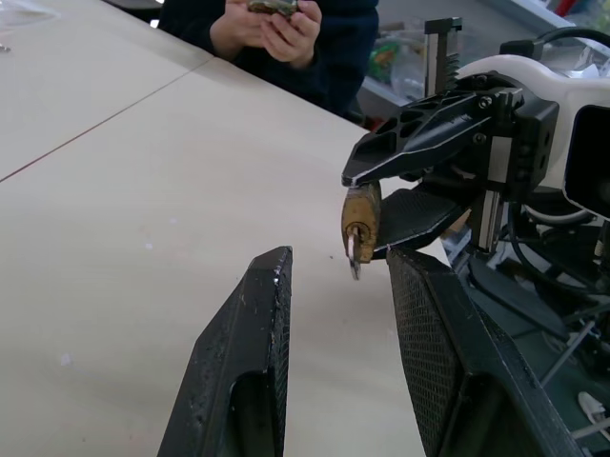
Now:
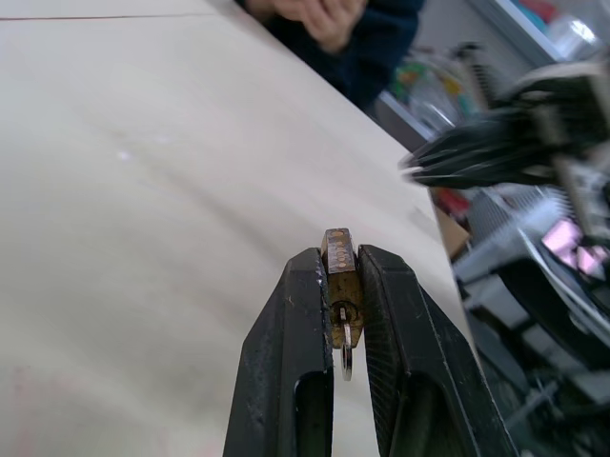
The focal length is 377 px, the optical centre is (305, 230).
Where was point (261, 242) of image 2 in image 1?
hidden
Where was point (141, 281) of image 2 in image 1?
[190, 343]
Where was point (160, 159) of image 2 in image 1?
[179, 238]
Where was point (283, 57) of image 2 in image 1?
[258, 90]
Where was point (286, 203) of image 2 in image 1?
[286, 241]
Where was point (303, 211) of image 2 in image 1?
[301, 243]
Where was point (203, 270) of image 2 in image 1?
hidden
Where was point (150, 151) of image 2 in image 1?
[169, 234]
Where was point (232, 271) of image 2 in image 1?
hidden
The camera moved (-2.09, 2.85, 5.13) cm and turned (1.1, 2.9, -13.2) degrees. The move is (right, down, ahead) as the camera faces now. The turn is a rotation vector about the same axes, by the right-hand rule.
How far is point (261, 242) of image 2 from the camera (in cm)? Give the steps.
In image 1: hidden, so can't triangulate
Depth by eye ≈ 21.4 cm
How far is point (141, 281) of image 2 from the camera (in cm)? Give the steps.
In image 1: (190, 343)
Lens distortion: small
With the camera's turn undone = (190, 343) rotated by (-1.1, -2.9, 13.2) degrees = (144, 321)
Parallax in y = 321 − 281 = 40 px
Pixels from centre = 321 − 230 = 91 px
Depth = (focal length × move down − pixels from centre × move ahead) / parallax = (377 × 2.85 − 91 × 5.13) / 40 = (1074.45 − 466.83) / 40 = 607.62 / 40 = 15.2 cm
